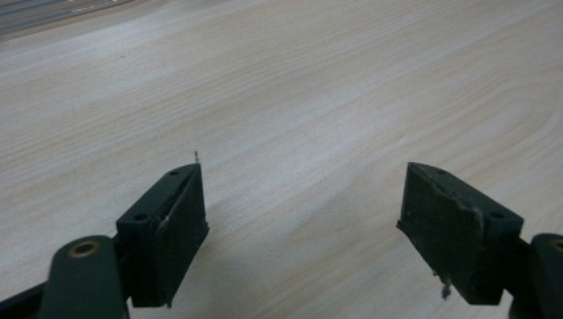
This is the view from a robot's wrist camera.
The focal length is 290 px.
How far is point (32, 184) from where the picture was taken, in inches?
4.4
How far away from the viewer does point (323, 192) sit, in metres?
0.124
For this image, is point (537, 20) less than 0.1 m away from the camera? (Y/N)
N
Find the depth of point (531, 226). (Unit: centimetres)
12.7
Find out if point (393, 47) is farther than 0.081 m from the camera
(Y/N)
Y
